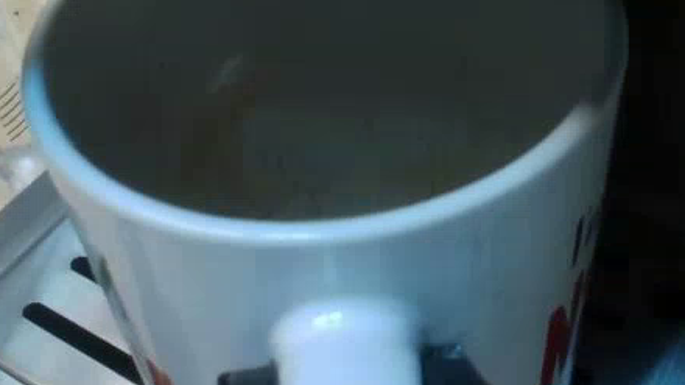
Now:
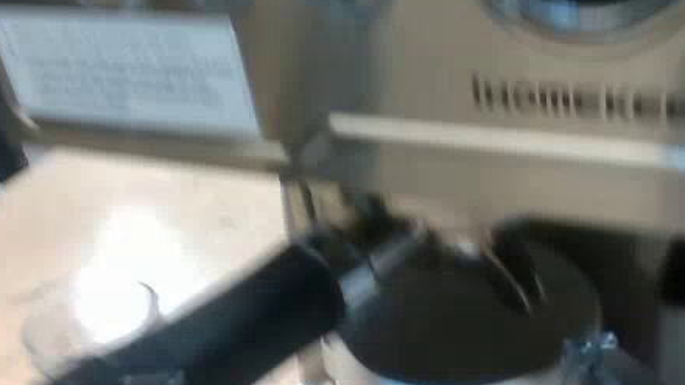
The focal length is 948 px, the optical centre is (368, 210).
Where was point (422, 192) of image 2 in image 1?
out of view
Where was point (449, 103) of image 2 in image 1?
out of view
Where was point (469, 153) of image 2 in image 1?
out of view
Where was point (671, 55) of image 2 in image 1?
out of view
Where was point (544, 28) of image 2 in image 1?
out of view
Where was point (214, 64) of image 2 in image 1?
out of view
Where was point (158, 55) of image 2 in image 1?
out of view
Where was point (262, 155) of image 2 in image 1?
out of view
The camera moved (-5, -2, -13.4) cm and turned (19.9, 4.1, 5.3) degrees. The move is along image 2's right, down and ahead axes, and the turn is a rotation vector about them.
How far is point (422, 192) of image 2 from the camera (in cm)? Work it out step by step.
Same point in image 1: out of view, so can't triangulate
Depth ≈ 19.9 cm
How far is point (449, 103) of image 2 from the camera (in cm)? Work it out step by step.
Same point in image 1: out of view, so can't triangulate
Depth ≈ 18.5 cm
